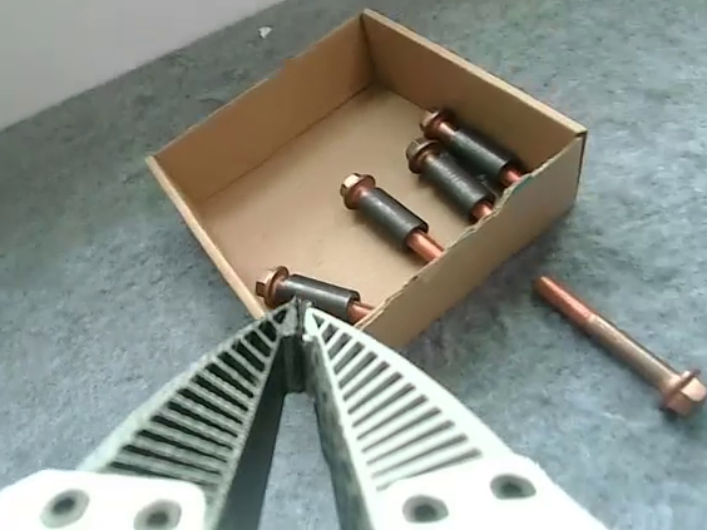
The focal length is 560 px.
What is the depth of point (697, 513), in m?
0.19
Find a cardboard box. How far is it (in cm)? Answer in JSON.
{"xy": [253, 176], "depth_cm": 33.8}
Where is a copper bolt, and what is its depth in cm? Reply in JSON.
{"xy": [685, 392], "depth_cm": 20.0}
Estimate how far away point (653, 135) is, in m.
0.28
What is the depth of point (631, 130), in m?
0.29
